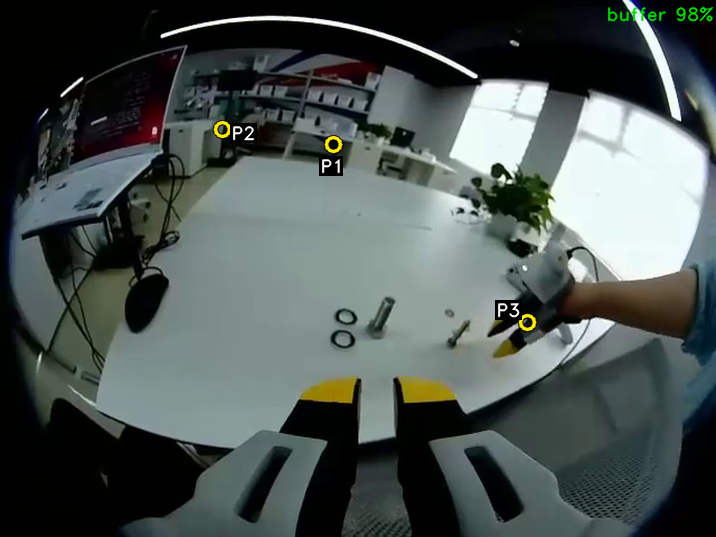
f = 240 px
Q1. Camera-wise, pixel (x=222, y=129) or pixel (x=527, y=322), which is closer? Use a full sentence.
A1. In the depth comparison of pixel (x=222, y=129) and pixel (x=527, y=322), the closer one is pixel (x=527, y=322).

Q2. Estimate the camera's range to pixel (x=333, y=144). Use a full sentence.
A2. The estimated depth of pixel (x=333, y=144) from the camera is 5.07 m.

